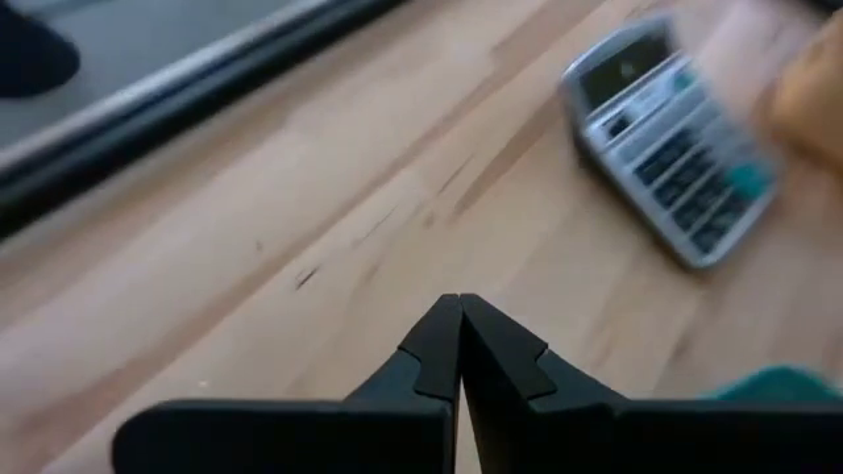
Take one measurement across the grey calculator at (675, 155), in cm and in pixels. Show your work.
True span ≈ 14.6 cm
Endpoints: (598, 45), (736, 241)
Span in the image = √((736 - 598)² + (241 - 45)²) = 240 px
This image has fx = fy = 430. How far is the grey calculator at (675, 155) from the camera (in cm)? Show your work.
Distance = focal length · true span / span in the image = 430 · 14.6 / 240 = 26.2 cm
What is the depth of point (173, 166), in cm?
22.4
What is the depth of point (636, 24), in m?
0.272
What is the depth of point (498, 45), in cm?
31.3
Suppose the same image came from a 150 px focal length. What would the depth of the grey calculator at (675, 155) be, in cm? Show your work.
Distance = focal length · true span / span in the image = 150 · 14.6 / 240 = 9.1 cm
